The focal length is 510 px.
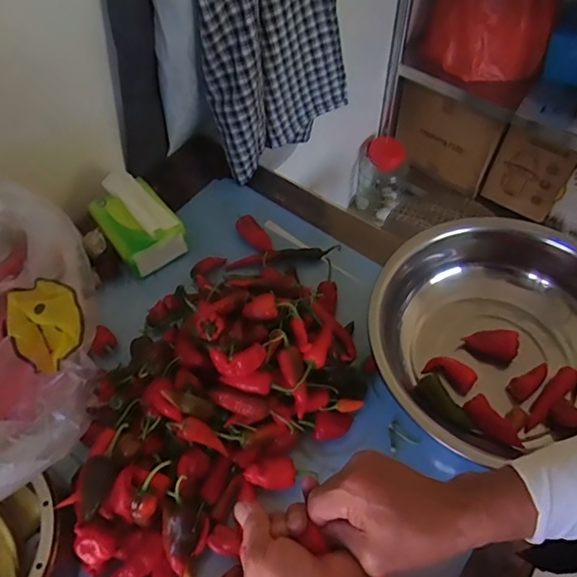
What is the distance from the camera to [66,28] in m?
0.79

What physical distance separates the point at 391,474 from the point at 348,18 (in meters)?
1.47

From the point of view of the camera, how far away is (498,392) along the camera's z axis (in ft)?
2.31

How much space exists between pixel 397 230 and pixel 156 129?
0.62m

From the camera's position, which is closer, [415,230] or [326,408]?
[326,408]

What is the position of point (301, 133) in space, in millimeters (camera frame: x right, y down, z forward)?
(27, -307, 1003)

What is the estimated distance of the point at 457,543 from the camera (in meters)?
0.35

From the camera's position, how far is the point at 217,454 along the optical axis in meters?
0.61

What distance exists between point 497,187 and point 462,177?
0.12 metres

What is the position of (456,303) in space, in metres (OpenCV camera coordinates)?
(0.257, 0.022, 0.763)

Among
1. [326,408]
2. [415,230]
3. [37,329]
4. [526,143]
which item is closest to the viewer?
[37,329]

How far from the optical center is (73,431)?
1.704 ft

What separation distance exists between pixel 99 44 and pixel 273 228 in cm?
38.4

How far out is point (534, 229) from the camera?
0.71m

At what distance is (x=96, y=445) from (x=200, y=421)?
0.440 ft

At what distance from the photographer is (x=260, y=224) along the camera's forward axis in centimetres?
85.8

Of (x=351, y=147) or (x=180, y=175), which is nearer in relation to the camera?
(x=180, y=175)

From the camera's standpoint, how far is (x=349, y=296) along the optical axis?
800 millimetres

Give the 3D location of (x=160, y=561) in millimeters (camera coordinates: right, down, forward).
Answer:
(-136, 292, 555)

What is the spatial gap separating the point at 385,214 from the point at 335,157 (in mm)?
268

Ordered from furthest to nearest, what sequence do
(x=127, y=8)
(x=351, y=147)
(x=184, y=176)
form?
1. (x=351, y=147)
2. (x=184, y=176)
3. (x=127, y=8)

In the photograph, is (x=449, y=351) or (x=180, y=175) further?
(x=180, y=175)

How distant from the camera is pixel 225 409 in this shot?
615mm
